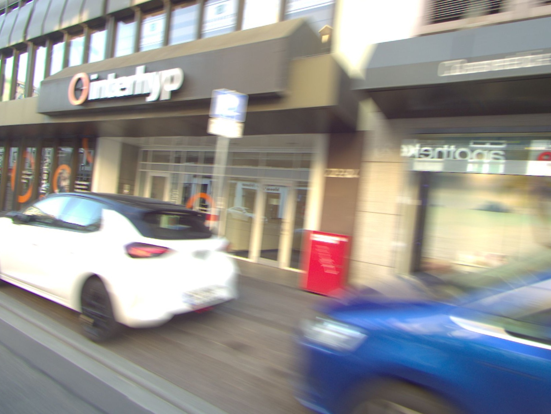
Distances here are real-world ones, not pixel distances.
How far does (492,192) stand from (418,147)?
1.51m

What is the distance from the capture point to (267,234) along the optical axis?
473 inches

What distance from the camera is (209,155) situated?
10.6 meters

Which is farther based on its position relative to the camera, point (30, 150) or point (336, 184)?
point (30, 150)

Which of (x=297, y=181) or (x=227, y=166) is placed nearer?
(x=297, y=181)

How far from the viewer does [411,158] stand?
5.73 meters

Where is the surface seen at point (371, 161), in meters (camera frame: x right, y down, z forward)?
(1.72, -0.79, 6.11)

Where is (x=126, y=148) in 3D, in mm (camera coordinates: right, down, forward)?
(-4996, -1871, 11485)

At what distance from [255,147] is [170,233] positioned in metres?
5.38

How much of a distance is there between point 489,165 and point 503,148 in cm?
50

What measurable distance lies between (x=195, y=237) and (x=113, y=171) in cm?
858

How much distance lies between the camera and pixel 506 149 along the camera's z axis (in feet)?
18.0

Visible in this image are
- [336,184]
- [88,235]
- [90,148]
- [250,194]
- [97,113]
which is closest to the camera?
[88,235]

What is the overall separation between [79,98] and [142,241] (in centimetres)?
638

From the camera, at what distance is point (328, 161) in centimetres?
663

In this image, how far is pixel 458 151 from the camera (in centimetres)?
581

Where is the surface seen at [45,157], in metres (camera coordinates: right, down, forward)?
(-8.56, -1.77, 12.71)

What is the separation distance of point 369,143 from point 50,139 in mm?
11705

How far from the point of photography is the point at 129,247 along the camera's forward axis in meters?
3.35

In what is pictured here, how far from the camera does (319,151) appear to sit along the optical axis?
267 inches

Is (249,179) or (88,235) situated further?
(249,179)

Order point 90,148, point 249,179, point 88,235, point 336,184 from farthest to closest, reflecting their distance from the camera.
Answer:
point 90,148, point 249,179, point 336,184, point 88,235

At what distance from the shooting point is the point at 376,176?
19.8ft
